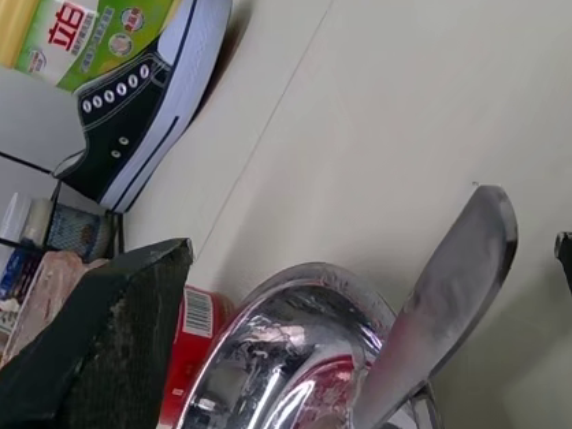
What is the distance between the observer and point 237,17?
0.468 metres

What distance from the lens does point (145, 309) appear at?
0.081 meters

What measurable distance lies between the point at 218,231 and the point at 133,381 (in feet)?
0.786

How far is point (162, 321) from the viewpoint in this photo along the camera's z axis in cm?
8.8

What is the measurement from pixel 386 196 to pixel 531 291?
0.232 feet

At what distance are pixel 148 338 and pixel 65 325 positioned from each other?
16mm

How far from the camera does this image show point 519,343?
0.357 ft

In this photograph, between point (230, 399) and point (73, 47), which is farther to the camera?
point (73, 47)

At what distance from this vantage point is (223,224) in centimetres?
30.8

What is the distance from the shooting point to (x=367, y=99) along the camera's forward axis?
210 millimetres

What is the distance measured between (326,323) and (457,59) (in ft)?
0.299

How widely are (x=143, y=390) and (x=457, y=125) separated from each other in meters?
0.115

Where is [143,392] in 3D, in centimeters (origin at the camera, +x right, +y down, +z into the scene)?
(-2.0, 2.5, 7.9)

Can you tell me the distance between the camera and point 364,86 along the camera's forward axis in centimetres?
21.7

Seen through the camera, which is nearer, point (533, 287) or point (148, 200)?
point (533, 287)

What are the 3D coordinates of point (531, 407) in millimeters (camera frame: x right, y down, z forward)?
(47, 37, 101)

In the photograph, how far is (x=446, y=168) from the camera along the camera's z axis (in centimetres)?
15.2

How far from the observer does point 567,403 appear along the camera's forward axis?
9.5 cm

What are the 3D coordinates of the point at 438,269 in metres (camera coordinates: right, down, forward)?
(0.026, 0.009, 0.090)

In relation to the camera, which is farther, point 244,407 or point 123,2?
point 123,2

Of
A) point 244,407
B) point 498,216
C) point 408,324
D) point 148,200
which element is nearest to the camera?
point 498,216

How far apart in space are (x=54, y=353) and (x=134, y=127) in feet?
1.470

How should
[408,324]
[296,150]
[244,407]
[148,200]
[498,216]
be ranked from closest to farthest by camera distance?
[498,216] → [408,324] → [244,407] → [296,150] → [148,200]
